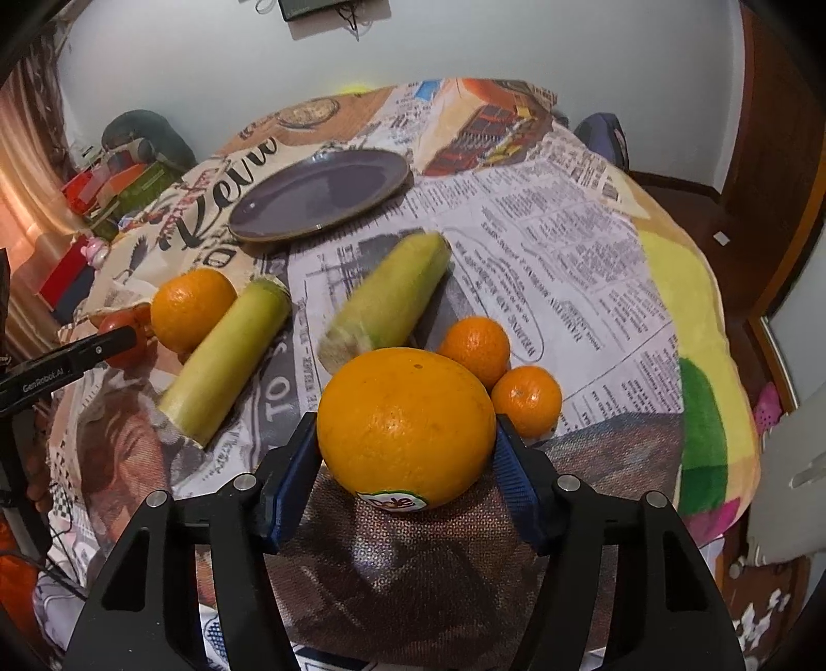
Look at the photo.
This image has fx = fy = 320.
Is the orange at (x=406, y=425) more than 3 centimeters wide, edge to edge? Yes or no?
Yes
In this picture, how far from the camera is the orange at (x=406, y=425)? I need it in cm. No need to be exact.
9 centimeters
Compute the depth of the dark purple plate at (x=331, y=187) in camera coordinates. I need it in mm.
308 millimeters
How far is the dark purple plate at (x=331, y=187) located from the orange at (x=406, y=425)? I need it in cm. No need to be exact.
30 centimeters
